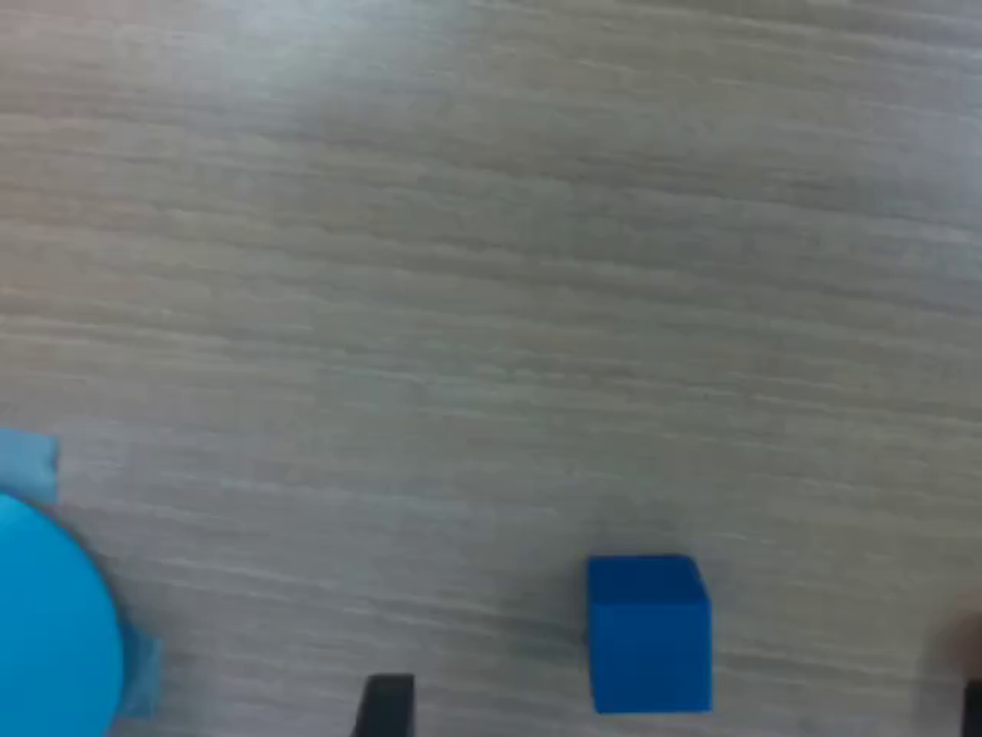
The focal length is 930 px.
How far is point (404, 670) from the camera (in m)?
0.23
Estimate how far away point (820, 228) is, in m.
0.20
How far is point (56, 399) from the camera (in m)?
0.22
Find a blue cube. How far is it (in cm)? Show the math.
Location: (649, 610)
Edges: (588, 634), (711, 634)
Size in the image = 711 − 588 = 123 px
Real size ≈ 2.5 cm
Distance from the camera = focal length × real size / size in the image = 930 × 2.5 / 123 = 18.9 cm
